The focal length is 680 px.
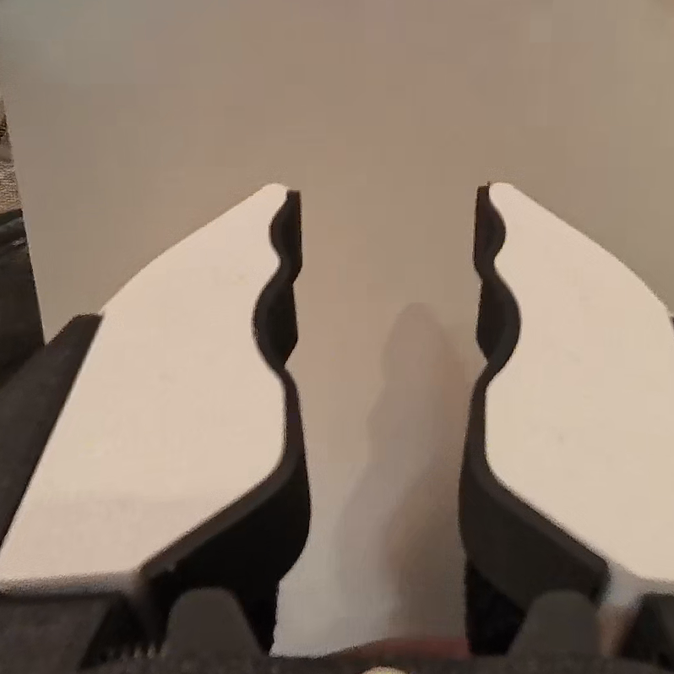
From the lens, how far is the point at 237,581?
0.249ft

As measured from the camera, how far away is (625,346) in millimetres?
86

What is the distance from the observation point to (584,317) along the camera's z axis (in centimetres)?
9.1

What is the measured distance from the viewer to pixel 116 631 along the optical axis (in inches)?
2.64

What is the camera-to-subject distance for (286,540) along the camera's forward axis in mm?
78

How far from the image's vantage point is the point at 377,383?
19.2 centimetres

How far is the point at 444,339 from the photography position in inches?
7.54

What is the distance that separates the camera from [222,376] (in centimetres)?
8.6
